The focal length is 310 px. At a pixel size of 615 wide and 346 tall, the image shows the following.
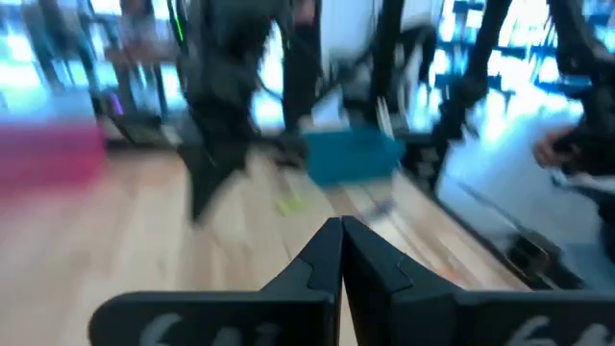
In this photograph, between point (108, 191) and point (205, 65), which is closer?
point (205, 65)

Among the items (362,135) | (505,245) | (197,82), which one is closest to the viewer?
(197,82)

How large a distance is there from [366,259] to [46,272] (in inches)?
15.74

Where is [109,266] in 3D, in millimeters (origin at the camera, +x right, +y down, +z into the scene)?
(-226, 101, 345)

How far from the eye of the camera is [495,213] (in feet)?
6.838

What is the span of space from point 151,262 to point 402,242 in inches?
12.57

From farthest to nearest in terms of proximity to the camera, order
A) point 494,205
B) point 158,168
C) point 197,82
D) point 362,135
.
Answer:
point 494,205 → point 362,135 → point 158,168 → point 197,82

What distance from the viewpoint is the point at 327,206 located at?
49.9cm

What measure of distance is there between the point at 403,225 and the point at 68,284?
1.375 feet

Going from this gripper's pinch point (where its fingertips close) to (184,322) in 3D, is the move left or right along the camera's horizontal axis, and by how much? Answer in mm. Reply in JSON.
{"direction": "left", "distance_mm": 25}

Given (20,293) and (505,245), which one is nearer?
(20,293)

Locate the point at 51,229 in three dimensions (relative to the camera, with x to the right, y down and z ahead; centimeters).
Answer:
(-32.8, 6.7, 39.0)

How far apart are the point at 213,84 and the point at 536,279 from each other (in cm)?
43.3

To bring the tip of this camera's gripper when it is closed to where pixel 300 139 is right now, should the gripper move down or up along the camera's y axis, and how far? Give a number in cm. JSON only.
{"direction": "up", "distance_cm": 5.3}

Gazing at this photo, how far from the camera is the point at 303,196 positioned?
0.517m

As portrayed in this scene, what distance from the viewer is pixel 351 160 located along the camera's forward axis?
0.542 meters

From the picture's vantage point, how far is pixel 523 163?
2.646 meters

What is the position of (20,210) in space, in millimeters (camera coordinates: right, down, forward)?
(-395, 46, 419)

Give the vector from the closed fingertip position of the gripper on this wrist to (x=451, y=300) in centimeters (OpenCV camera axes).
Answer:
(0.7, -0.4, -7.2)

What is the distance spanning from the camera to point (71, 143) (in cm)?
52.6

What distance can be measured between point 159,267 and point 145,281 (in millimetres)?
22

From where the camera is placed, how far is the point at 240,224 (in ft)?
1.428

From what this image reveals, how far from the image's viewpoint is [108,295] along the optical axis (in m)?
0.310

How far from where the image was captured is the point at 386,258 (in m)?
0.072

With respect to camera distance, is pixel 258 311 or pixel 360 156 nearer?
pixel 258 311

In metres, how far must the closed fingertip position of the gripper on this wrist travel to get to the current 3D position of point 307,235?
0.323

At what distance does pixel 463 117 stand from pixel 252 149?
25.71 inches
